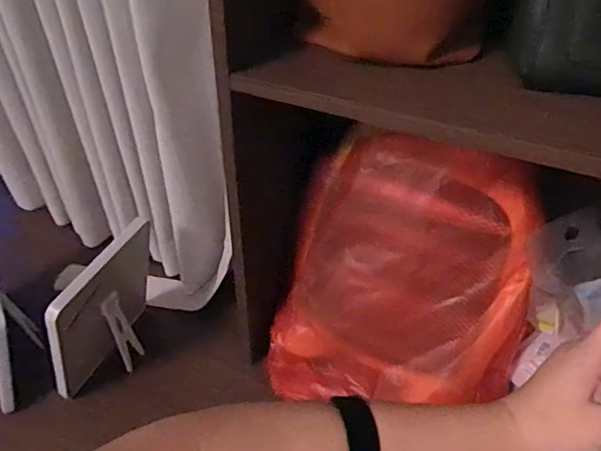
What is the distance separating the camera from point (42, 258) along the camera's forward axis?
106.6 centimetres

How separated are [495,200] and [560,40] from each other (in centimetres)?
20.6

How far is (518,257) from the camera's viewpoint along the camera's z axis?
2.120ft

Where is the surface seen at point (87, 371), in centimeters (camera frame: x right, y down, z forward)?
(-31.4, 21.6, 77.2)

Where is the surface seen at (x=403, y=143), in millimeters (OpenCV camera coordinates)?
(119, -95, 610)

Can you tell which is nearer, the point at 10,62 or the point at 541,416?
the point at 541,416

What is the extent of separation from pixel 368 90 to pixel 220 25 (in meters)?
0.178

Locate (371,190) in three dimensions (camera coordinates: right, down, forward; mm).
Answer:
(85, -41, 634)

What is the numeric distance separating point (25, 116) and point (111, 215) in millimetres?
200

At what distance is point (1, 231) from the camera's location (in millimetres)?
953

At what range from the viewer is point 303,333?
770 millimetres

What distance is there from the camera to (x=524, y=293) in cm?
65.6

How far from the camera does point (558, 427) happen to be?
345 millimetres

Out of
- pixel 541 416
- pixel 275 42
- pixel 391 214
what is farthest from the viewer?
pixel 391 214

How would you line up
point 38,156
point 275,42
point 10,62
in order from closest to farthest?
point 275,42, point 10,62, point 38,156

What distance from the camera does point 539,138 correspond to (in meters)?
0.603

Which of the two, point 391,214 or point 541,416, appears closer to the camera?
point 541,416

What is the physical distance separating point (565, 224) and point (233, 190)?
0.409 meters

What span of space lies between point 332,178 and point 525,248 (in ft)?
0.859

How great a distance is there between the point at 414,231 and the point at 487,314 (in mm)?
142

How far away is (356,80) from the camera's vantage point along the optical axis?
56.4 centimetres

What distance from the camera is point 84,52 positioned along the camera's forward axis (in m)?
0.711
